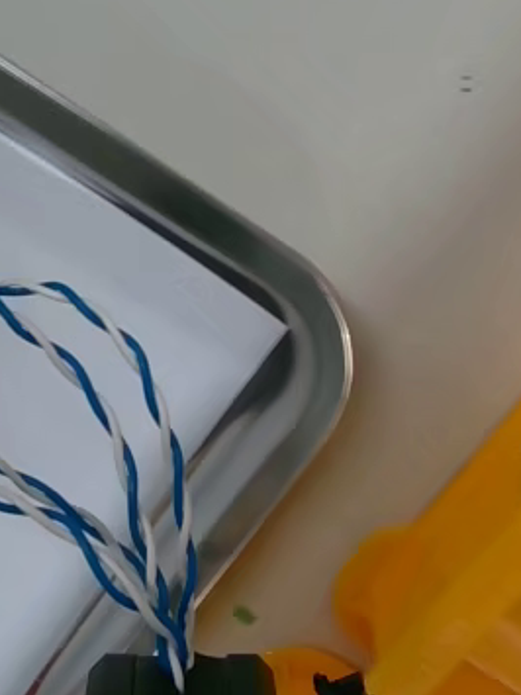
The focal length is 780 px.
which is deeper the spot at 257,643 or the shiny metal tray near 306,322
Answer: the spot at 257,643
How far does the spot at 382,508 lie from the point of view of this shot? Roughly is fine.
Answer: 270 millimetres
Which has more distance from the camera: the spot at 355,517 or the spot at 416,47?
Answer: the spot at 355,517
Now find how far the spot at 416,47 is from the shiny metal tray near 306,322. Roughly is fine.
Answer: 87 millimetres
